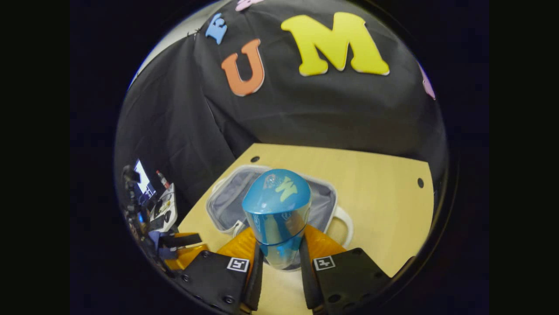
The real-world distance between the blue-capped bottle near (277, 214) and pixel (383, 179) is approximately 47 centimetres.
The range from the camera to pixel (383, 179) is 38 centimetres.
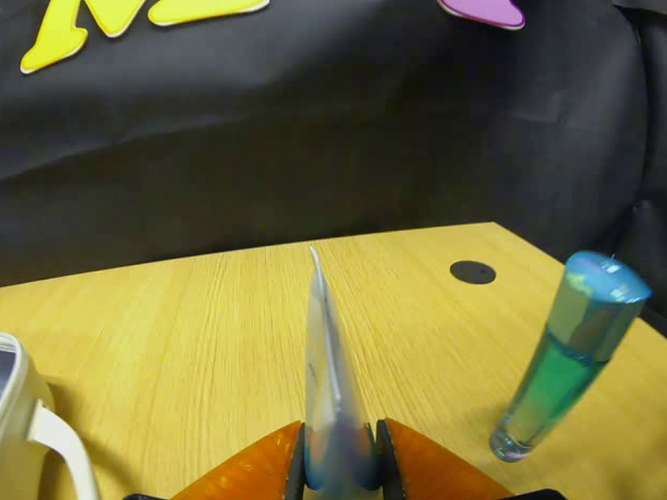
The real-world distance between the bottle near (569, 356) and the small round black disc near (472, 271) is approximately 28 centimetres.
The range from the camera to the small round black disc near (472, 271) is 38 centimetres.
